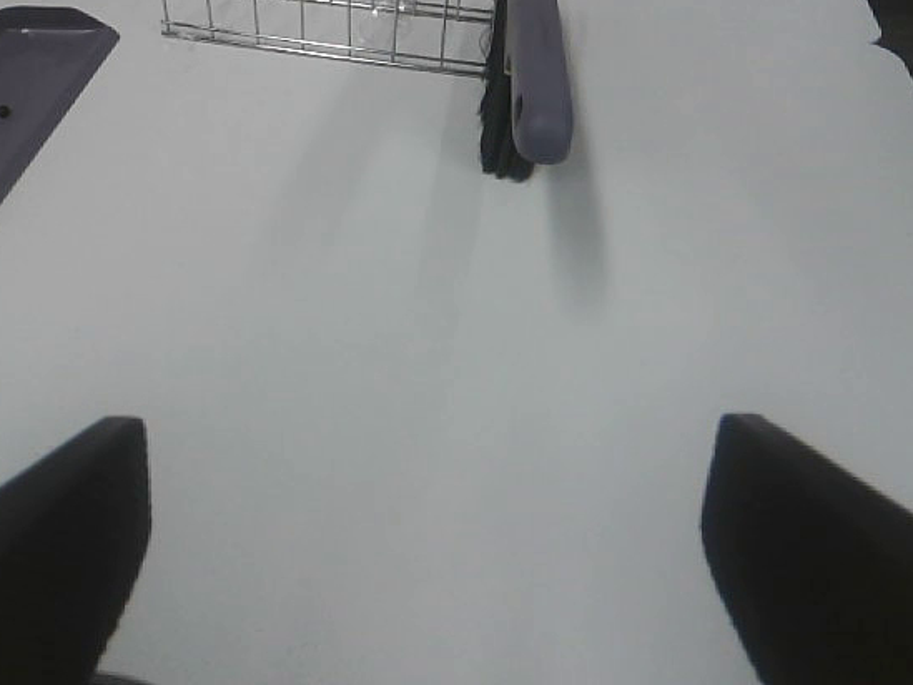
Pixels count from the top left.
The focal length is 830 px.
### Up or down, in the image from the gripper's camera, to point the fingers at the brush?
To face the brush head-on, the arm should shift in its camera frame up.

### Sideways, where's the brush compared to the fingertips?
The arm's lateral step to align the jaws with the brush is 0.069m right.

### How far ahead of your fingertips is the brush, counting only the way the gripper faces?
The fingertips would draw even with the brush after a forward move of 0.370m.

